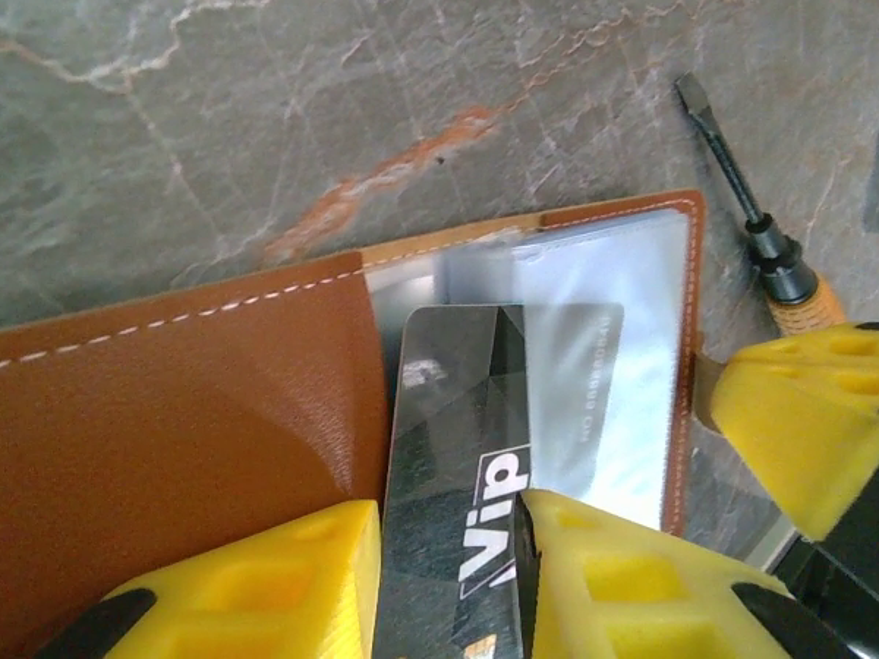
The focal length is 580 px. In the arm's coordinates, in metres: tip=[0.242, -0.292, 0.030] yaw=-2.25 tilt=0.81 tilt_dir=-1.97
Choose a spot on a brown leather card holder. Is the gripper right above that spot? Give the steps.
Brown leather card holder: pixel (177, 397)
Spot straight below the gripper: (435, 510)
Offset right in the picture ≈ -0.036 m
Offset up in the picture ≈ 0.030 m
Picture right, in the arm's axes = (cos(yaw), sin(yaw)) = (cos(-2.25), sin(-2.25)) = (-0.628, -0.778)
Picture up, in the arm's axes = (-sin(yaw), cos(yaw)) = (0.778, -0.628)
Move = offset right × picture right + offset up × picture up = -0.036 × (-0.628, -0.778) + 0.030 × (0.778, -0.628) = (0.046, 0.009) m
Goal = tip + move = (0.242, -0.292) + (0.046, 0.009) = (0.288, -0.283) m
Length of the move = √(0.046² + 0.009²) = 0.047 m
Lined up (within 0.02 m)? 0.047 ≥ 0.02, so no
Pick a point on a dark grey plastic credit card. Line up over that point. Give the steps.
Dark grey plastic credit card: pixel (469, 397)
Spot straight below the gripper: (435, 510)
Offset right in the picture ≈ 0.006 m
Offset up in the picture ≈ 0.019 m
Picture right, in the arm's axes = (cos(yaw), sin(yaw)) = (cos(-2.25), sin(-2.25)) = (-0.628, -0.778)
Picture up, in the arm's axes = (-sin(yaw), cos(yaw)) = (0.778, -0.628)
Move = offset right × picture right + offset up × picture up = 0.006 × (-0.628, -0.778) + 0.019 × (0.778, -0.628) = (0.011, -0.017) m
Goal = tip + move = (0.242, -0.292) + (0.011, -0.017) = (0.253, -0.309) m
Length of the move = √(0.011² + (-0.017)²) = 0.02025 m
Lined up before moving (within 0.02 m)? 0.02025 ≥ 0.02, so no
